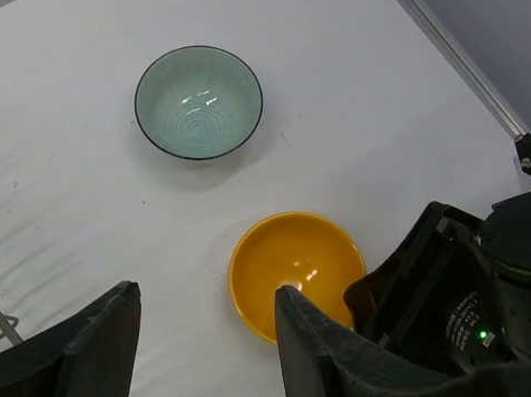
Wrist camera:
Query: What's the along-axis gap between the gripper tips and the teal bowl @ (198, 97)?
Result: 29.1 cm or so.
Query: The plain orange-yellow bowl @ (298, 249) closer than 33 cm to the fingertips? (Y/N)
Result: Y
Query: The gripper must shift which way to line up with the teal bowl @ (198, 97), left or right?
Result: I'd say left.
